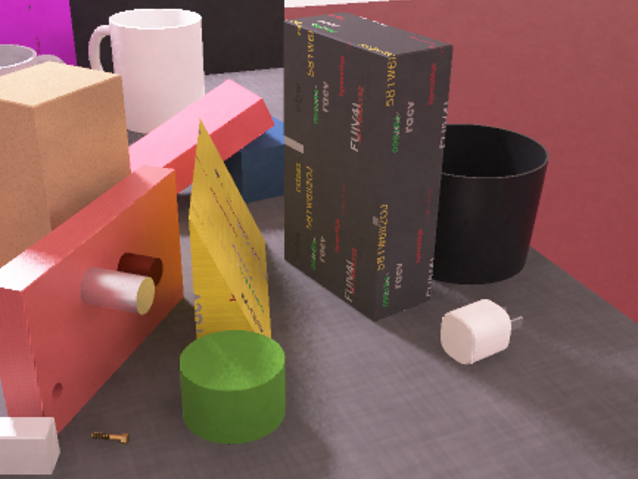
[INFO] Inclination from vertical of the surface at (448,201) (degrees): 3
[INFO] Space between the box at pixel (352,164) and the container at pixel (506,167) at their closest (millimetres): 12
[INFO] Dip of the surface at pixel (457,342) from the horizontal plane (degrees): 90
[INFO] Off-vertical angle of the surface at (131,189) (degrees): 90
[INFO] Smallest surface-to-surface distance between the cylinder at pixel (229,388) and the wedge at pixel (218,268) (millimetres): 14
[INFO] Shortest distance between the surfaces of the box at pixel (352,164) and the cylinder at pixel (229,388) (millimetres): 89
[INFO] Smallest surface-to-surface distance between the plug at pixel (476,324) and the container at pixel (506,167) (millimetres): 55
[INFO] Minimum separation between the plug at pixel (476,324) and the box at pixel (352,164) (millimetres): 42
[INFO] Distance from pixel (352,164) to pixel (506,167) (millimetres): 161
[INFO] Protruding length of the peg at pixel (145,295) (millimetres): 30
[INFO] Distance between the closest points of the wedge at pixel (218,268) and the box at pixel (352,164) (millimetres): 12
